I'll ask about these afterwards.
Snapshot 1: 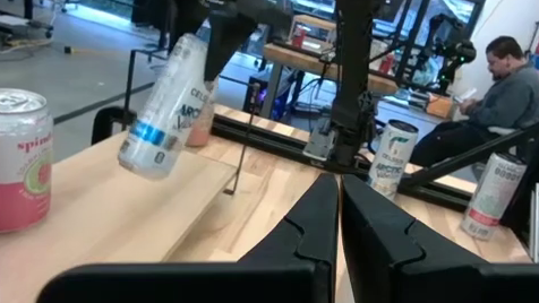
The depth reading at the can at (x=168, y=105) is 0.382 metres.
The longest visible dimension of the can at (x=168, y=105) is 0.155 metres.
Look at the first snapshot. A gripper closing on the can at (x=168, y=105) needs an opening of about 0.052 metres.
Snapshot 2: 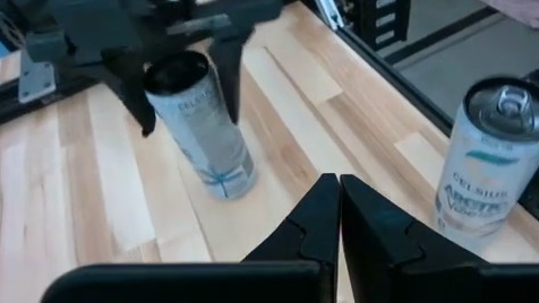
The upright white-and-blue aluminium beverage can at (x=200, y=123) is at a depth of 0.298 metres.
